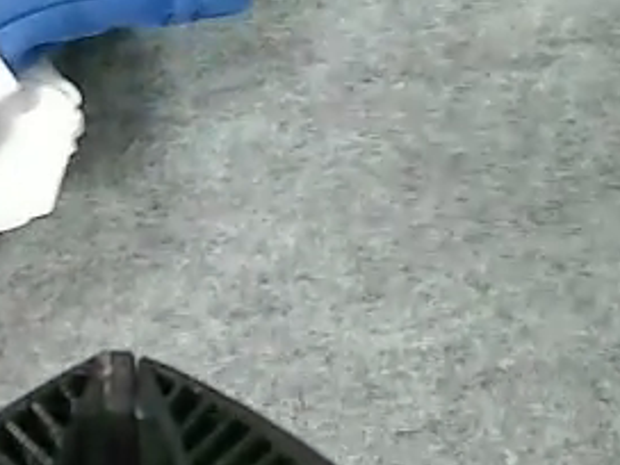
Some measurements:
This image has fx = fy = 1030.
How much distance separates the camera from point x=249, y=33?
Roughly 243 mm
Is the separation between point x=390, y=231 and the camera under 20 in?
Yes
